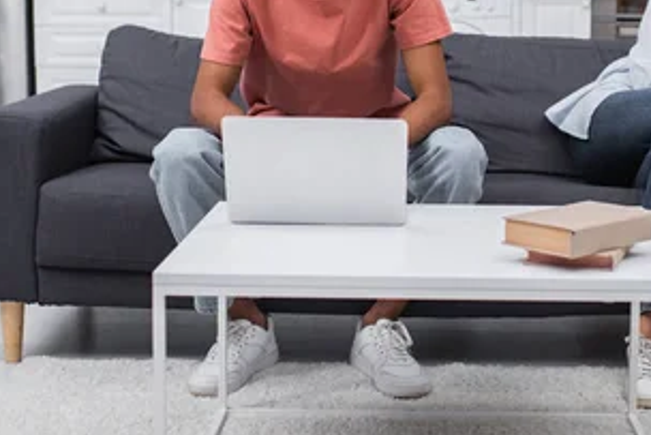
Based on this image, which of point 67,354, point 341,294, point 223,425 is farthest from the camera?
point 67,354

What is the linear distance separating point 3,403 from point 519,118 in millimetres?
1193

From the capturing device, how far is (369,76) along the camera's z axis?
2.27 metres

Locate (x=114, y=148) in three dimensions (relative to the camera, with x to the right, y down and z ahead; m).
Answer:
(-0.45, -0.15, 2.69)

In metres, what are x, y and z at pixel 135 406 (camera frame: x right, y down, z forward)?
(-0.32, 0.32, 2.17)

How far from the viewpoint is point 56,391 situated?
2.26 metres

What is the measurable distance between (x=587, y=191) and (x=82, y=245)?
0.96 metres

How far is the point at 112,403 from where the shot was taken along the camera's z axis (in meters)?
2.19

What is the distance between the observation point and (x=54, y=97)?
8.59 feet

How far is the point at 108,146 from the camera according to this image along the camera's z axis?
269 cm

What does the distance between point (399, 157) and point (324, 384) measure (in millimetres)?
704

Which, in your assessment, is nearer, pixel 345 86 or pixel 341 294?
pixel 341 294

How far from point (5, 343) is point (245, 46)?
0.75 m

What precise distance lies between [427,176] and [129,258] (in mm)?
577

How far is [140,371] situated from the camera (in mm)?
2368

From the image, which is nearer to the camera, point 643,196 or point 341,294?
point 341,294

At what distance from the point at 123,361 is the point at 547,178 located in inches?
35.8

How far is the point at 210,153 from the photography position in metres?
2.23

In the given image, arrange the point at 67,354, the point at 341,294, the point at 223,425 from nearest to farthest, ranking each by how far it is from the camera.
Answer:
1. the point at 341,294
2. the point at 223,425
3. the point at 67,354

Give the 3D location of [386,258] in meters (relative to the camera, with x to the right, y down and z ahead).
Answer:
(0.08, 0.05, 1.55)

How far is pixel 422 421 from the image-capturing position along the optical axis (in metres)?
2.08

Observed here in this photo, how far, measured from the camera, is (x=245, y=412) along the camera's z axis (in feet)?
6.96
